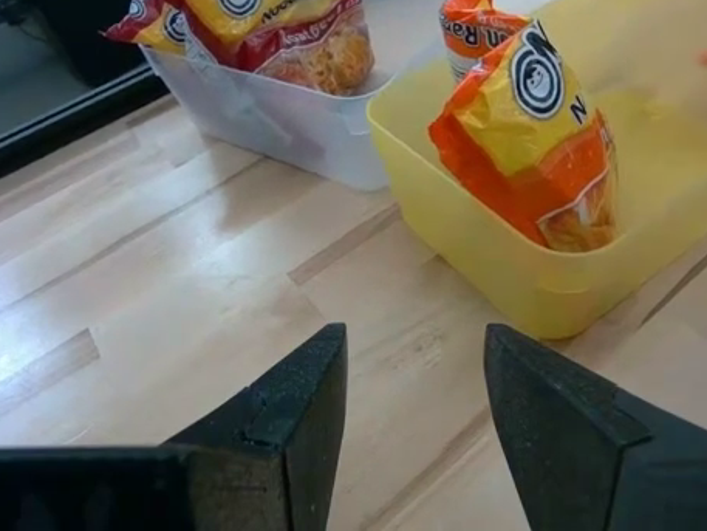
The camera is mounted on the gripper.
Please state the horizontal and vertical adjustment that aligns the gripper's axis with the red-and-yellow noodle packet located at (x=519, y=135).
Right by 3.9 cm, then up by 3.6 cm

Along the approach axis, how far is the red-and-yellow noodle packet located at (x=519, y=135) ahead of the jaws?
7.5 cm

